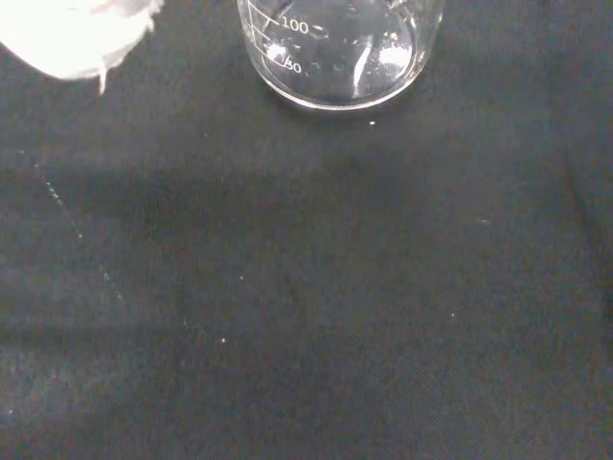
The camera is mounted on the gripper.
The range from the camera to the spot at (284, 348) is 158 mm.
The distance between the camera and the spot at (447, 441) comes out to 148 mm.
The z-distance from the camera to the spot at (358, 89) is 182 mm.
